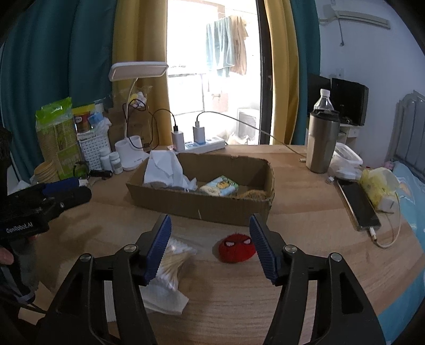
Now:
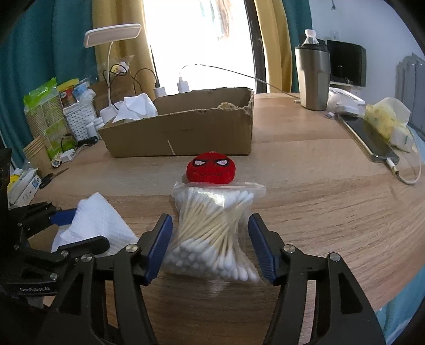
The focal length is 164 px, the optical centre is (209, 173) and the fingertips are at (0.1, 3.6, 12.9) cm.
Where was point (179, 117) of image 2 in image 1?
[215, 199]
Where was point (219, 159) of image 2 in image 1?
[245, 239]
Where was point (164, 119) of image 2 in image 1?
[200, 197]
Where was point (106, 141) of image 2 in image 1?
[133, 193]
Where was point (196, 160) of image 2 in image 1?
[227, 241]
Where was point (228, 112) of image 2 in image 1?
[256, 202]
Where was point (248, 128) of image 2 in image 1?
[267, 211]
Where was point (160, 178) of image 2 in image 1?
[188, 242]
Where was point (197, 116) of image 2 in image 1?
[230, 201]
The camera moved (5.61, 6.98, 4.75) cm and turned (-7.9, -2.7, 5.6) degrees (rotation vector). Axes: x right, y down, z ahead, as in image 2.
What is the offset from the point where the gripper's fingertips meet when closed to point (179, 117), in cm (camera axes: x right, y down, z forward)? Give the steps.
Same point in image 1: (215, 199)
Lens distortion: small
With the camera's turn undone = (215, 199) rotated by (7.9, 2.7, -5.6) degrees = (224, 175)
Parallax in y = 175 − 117 = 58 px
Pixels from centre = 175 − 173 = 2 px
Depth = (focal length × move down − pixels from centre × move ahead) ÷ parallax = (164 × 6.98 − 2 × 4.75) ÷ 58 = (1144.72 − 9.5) ÷ 58 = 1135.22 ÷ 58 = 19.6 cm
Right of the camera ≈ -3.7 cm
Down from the camera ≈ -7.1 cm
From the fingertips = (right, down, depth) − fingertips = (-3.7, -7.1, 19.6) − (0.1, 3.6, 12.9) = (-3.8, -10.7, 6.7) cm
Between the fingers? no
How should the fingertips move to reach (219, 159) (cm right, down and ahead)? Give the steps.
Same point in image 1: (245, 239)
Lens distortion: too large to triangulate
Depth by eye ≈ 16.9 cm
Right of the camera = (x − centre x) × depth ÷ focal length = (219 − 209) × 16.9 ÷ 164 = 1.0 cm
Down from the camera = (y − centre y) × depth ÷ focal length = (159 − 173) × 16.9 ÷ 164 = -1.4 cm
From the fingertips = (right, down, depth) − fingertips = (1.0, -1.4, 16.9) − (0.1, 3.6, 12.9) = (0.9, -5.0, 4.0) cm
Between the fingers? no
